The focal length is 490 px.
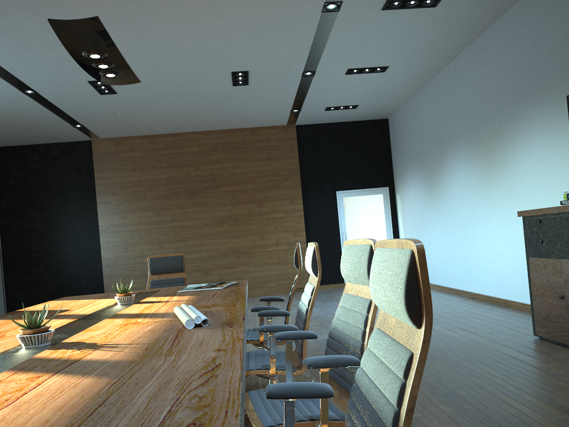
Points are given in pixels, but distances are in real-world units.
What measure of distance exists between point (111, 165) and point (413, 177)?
6370 mm

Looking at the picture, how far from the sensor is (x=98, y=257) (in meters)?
10.6

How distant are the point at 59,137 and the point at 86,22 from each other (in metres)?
7.99

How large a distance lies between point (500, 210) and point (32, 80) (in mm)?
6715

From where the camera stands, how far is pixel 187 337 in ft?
6.40

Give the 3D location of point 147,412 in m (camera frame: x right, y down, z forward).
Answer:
(-0.30, 0.38, 1.08)

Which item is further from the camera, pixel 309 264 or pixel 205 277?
pixel 205 277

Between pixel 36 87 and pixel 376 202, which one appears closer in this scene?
pixel 36 87

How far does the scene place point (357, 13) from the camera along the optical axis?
5.73 metres

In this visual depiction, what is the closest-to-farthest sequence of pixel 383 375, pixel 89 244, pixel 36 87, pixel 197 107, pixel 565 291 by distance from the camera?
pixel 383 375
pixel 565 291
pixel 36 87
pixel 197 107
pixel 89 244

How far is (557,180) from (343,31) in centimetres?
309

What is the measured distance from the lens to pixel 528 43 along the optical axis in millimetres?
5652

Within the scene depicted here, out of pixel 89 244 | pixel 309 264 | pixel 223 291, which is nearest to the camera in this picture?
pixel 309 264

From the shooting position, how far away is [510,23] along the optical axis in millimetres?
5973

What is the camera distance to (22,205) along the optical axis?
10.6 metres

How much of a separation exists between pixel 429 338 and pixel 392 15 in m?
5.65

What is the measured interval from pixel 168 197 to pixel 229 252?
69.8 inches

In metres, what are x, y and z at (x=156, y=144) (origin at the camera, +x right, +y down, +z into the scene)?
(-2.77, -1.98, 10.68)

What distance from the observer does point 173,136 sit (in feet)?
35.1

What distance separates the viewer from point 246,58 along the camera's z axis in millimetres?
6796

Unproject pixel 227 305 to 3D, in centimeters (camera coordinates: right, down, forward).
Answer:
(-34, 41, 291)

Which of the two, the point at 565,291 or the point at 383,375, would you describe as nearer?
the point at 383,375

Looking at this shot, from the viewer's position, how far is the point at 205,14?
5.43m
